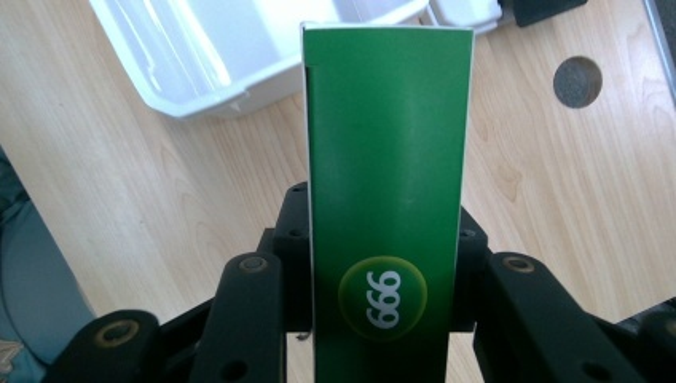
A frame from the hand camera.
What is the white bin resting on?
The white bin is resting on the wood-grain tabletop.
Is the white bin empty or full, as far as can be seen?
The visible part of the white bin is empty.
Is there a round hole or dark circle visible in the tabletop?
Yes, there is.
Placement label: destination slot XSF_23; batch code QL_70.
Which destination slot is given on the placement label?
XSF_23
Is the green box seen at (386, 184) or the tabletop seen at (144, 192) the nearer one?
the green box
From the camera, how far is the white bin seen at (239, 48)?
approx. 0.306 meters
